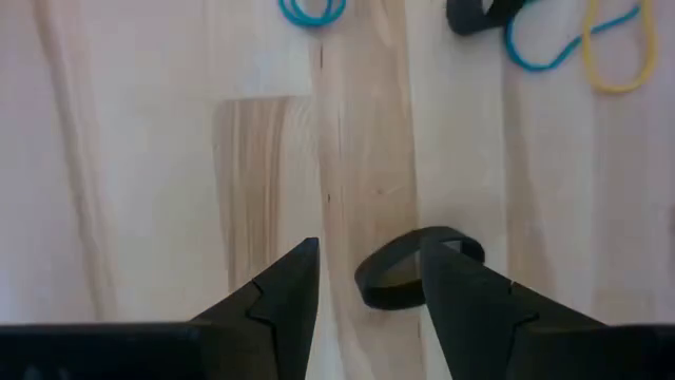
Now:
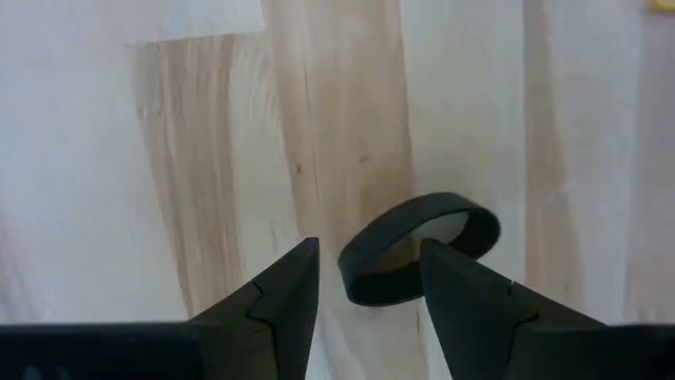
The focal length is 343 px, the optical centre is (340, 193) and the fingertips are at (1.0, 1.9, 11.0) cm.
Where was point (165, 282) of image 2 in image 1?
[217, 285]
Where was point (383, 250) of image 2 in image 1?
[392, 265]
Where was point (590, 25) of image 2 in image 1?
[555, 101]
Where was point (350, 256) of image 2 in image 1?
[365, 271]
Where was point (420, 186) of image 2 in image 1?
[422, 220]
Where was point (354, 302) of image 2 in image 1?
[368, 310]
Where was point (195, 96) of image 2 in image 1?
[256, 140]
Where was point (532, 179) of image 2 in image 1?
[511, 215]
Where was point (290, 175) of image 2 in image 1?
[322, 202]
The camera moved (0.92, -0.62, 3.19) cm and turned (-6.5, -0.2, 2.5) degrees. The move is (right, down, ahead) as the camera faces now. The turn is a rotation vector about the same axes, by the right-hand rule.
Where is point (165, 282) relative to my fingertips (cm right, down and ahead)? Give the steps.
In image 1: (217, 285)
Lens distortion: small
With the camera's turn undone = (217, 285) rotated by (6.5, 0.2, -2.5) degrees = (224, 249)
Parallax in x = 224 − 165 = 59 px
Pixels from centre = 224 − 340 = -116 px
Depth = (focal length × move right − pixels from centre × move ahead) / parallax = (343 × 0.92 − (-116) × 3.19) / 59 = (315.56 − (-370.04)) / 59 = 685.6 / 59 = 11.6 cm
Right of the camera = (x − centre x) × depth / focal length = (165 − 340) × 11.6 / 343 = -5.9 cm
Down from the camera = (y − centre y) × depth / focal length = (282 − 193) × 11.6 / 343 = 3.0 cm
From the fingertips = (right, down, depth) − fingertips = (-5.9, 3.0, 11.6) − (1.0, 1.9, 11.0) = (-6.9, 1.1, 0.6) cm
Would the fingertips close on that exact spot? no
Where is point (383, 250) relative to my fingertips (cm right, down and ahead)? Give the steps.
In image 1: (392, 265)
Lens distortion: small
With the camera's turn undone = (392, 265) rotated by (6.5, 0.2, -2.5) degrees = (395, 223)
Parallax in y = 223 − 250 = -27 px
Pixels from centre = 223 − 193 = 30 px
Depth = (focal length × move down − pixels from centre × move ahead) / parallax = (343 × (-0.62) − 30 × 3.19) / (-27) = (-212.66 − 95.7) / (-27) = -308.36 / (-27) = 11.4 cm
Right of the camera = (x − centre x) × depth / focal length = (383 − 340) × 11.4 / 343 = 1.4 cm
Down from the camera = (y − centre y) × depth / focal length = (250 − 193) × 11.4 / 343 = 1.9 cm
From the fingertips = (right, down, depth) − fingertips = (1.4, 1.9, 11.4) − (1.0, 1.9, 11.0) = (0.4, 0.0, 0.4) cm
Would the fingertips close on that exact spot? yes
